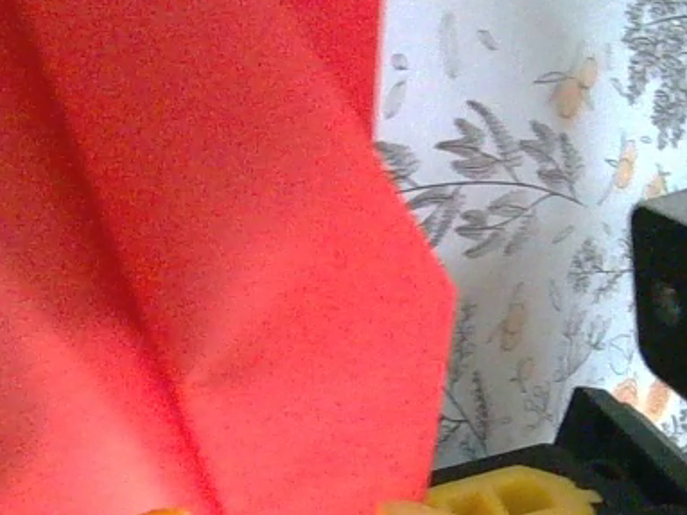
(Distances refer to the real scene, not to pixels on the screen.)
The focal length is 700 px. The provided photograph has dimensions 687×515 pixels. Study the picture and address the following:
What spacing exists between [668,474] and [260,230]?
112 millimetres

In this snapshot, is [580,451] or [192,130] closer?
[192,130]

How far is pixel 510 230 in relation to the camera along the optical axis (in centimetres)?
18.5

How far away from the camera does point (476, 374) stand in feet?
0.616

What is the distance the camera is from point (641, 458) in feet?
0.546

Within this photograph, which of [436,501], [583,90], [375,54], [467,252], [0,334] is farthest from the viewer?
[583,90]

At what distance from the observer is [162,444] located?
0.115 meters

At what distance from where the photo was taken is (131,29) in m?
0.088

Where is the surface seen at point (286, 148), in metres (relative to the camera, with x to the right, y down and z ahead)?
(-0.009, -0.016, 0.102)

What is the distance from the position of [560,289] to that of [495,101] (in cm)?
7.1

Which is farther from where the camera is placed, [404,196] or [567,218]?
[567,218]

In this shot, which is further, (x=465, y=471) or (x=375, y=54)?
(x=465, y=471)

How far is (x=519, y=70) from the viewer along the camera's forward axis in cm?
17.1

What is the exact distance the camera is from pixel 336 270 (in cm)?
11.2

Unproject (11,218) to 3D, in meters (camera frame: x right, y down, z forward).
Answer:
(-0.044, -0.005, 0.088)

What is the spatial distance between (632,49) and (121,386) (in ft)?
0.584

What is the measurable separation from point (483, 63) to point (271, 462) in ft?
0.322

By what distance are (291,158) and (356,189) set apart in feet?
0.039

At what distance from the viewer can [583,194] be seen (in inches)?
8.29

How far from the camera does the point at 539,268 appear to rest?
0.201 m

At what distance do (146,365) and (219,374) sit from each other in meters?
0.012

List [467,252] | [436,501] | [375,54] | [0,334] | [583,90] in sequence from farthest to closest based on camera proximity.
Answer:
[583,90], [467,252], [436,501], [375,54], [0,334]

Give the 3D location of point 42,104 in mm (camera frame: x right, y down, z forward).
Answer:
(-39, -20, 88)
